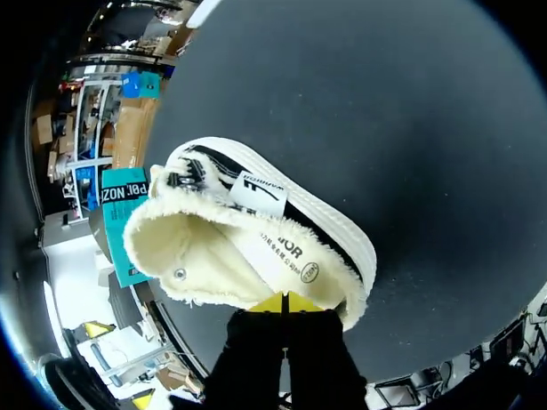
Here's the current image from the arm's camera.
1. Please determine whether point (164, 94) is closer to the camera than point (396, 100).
no
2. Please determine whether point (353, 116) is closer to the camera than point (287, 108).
yes
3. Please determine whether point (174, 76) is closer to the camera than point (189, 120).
no
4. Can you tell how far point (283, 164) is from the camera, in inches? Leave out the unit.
6.4
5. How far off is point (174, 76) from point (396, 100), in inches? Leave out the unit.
17.8
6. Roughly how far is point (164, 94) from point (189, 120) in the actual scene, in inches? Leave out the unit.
8.5
